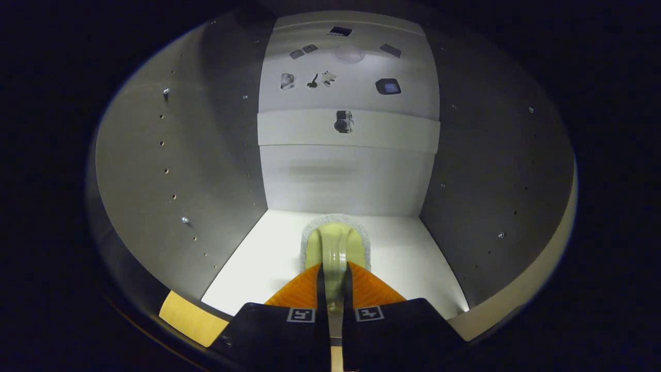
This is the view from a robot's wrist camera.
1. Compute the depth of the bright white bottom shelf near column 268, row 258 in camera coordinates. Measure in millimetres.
about 221 millimetres
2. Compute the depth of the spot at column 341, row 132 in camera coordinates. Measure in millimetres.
about 268 millimetres
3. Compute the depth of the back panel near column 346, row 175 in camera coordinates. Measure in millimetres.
about 305 millimetres
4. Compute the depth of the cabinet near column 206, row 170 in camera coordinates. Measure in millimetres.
about 166 millimetres
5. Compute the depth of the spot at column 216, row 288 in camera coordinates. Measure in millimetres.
about 149 millimetres
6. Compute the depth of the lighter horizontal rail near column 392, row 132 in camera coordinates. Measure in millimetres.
about 261 millimetres
